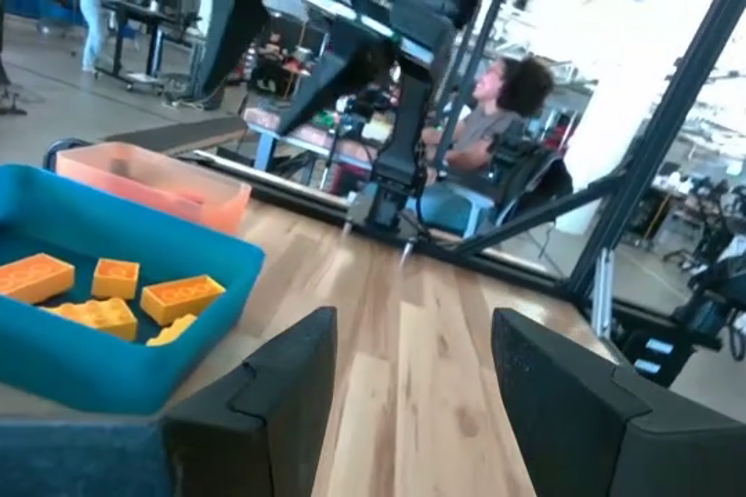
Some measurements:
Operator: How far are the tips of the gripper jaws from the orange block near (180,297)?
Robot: 0.322 m
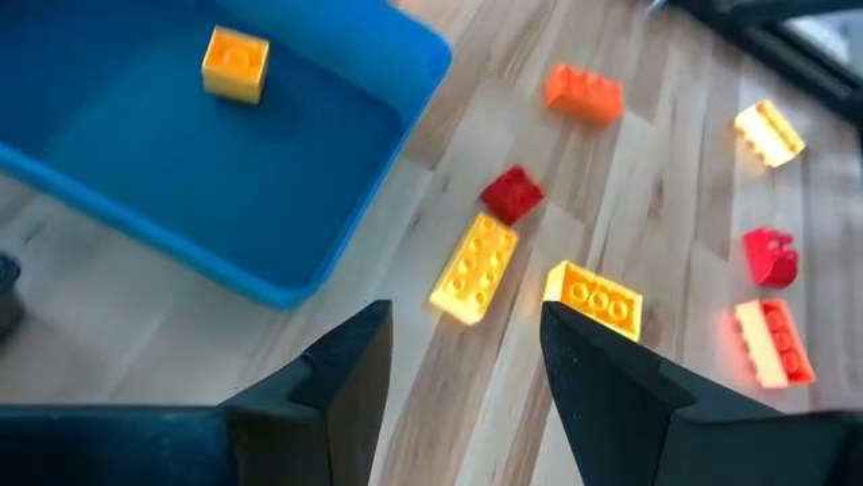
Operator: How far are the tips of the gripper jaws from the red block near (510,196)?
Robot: 0.202 m
